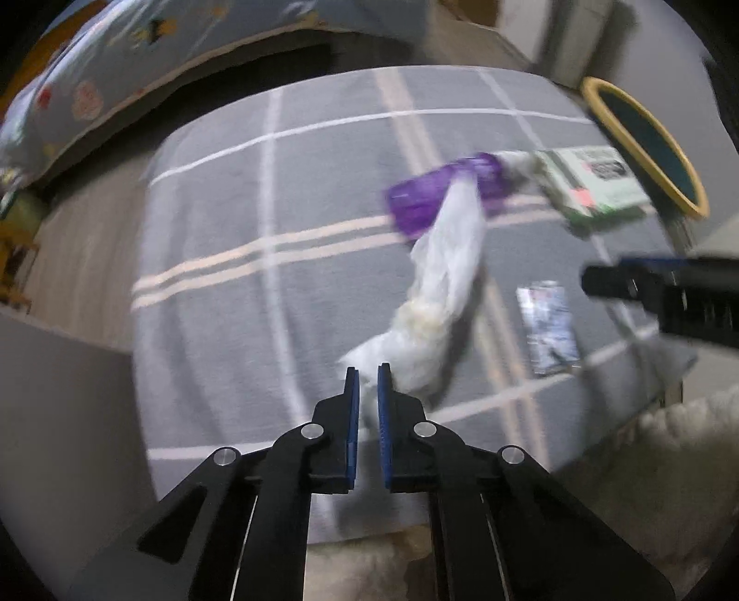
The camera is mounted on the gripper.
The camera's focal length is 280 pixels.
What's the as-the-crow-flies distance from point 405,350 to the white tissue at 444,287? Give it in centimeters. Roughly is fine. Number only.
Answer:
3
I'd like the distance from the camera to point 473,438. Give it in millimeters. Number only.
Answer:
139
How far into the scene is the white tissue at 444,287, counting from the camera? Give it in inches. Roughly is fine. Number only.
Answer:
5
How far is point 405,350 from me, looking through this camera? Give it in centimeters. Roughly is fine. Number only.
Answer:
13
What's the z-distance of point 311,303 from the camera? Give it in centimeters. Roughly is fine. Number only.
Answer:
17
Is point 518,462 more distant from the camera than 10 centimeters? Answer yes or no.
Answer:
no
